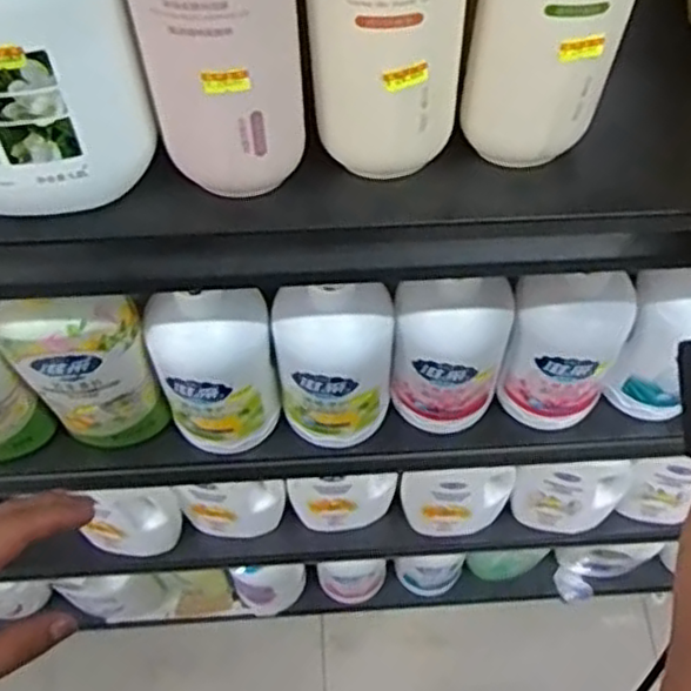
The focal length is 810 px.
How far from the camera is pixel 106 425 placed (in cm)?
69.7

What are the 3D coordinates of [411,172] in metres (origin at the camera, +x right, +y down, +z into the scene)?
(0.037, -0.097, 0.449)

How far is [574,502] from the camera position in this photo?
959 mm

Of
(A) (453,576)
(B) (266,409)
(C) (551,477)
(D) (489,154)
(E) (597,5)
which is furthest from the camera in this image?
(A) (453,576)

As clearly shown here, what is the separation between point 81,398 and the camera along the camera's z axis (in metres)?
0.646

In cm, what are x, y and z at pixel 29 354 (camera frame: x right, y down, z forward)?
(-22.5, 0.6, 58.3)

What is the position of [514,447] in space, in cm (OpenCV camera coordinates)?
(15.8, 9.5, 75.1)

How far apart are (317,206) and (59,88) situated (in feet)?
0.487

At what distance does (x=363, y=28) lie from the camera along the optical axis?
36.0cm

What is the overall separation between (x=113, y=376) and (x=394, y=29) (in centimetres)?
37.9

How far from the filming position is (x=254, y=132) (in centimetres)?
40.0

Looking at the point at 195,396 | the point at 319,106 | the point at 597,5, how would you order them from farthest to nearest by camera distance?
the point at 195,396
the point at 319,106
the point at 597,5

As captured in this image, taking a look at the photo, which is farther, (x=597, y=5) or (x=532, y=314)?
(x=532, y=314)

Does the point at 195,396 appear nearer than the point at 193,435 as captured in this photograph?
Yes

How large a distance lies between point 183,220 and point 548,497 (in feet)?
2.194

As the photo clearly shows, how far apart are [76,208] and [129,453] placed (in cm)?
35.7

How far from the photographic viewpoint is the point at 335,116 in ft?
1.330

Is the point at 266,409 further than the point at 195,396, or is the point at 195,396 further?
the point at 266,409

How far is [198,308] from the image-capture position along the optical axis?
597 millimetres

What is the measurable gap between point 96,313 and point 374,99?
278 mm

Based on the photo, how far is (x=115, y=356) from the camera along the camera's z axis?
613 millimetres

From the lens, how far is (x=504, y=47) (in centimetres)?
38.3

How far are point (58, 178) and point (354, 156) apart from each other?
0.151 metres
